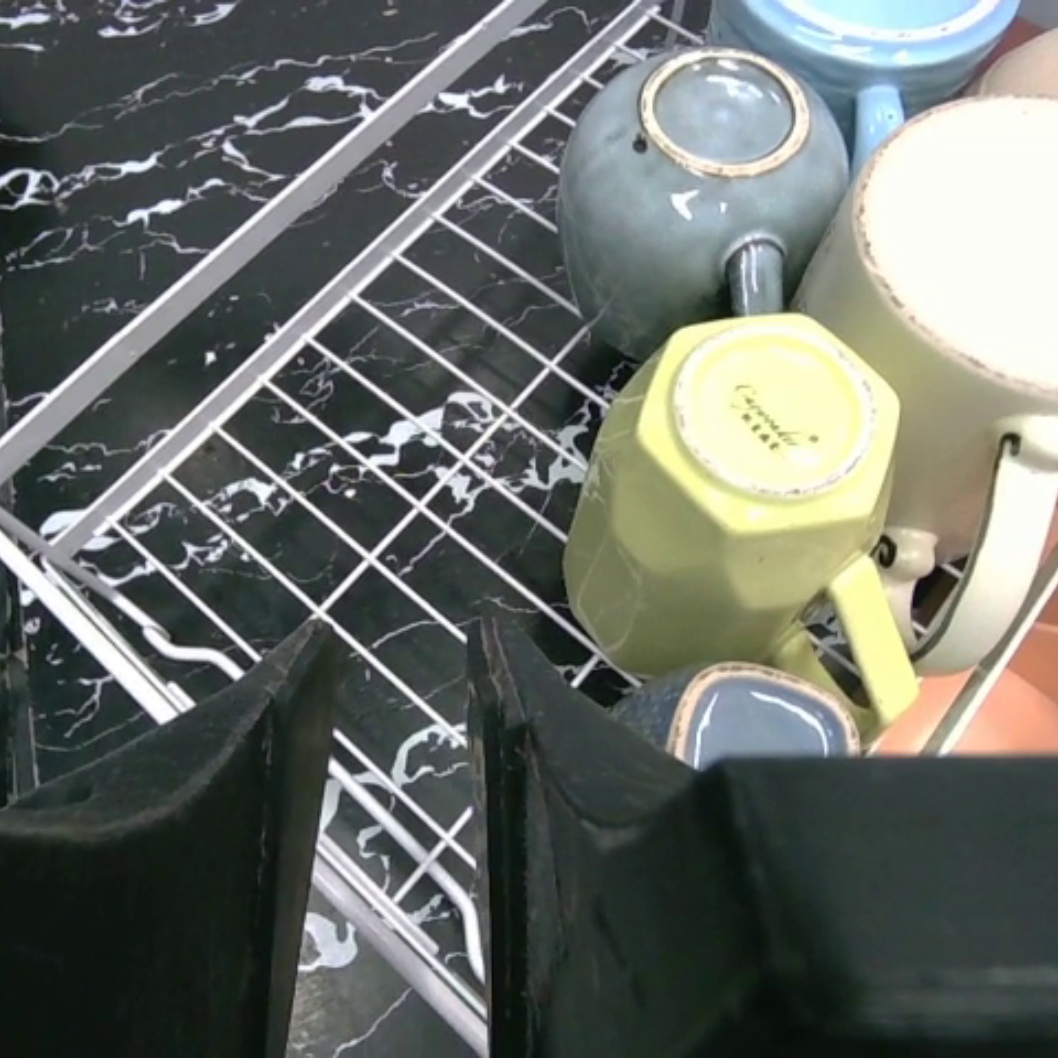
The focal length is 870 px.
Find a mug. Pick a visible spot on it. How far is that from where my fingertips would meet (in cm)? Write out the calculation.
Where the fingertips would meet: at (401, 635), depth ≈ 14.9 cm
Mug: at (979, 265), depth ≈ 21.4 cm
Forward = object depth − fingertip depth = 21.4 − 14.9 = 6.5 cm
Right of the fingertips ≈ 14.1 cm
Down from the fingertips ≈ -8.5 cm
Straight-line distance = √(forward² + right² + down²) = √(6.5² + 14.1² + (-8.5)²) = 17.7 cm
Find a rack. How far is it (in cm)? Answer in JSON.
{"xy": [450, 329], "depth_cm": 40.2}
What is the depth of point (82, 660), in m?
0.351
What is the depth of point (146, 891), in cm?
6.1
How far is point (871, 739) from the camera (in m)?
0.226
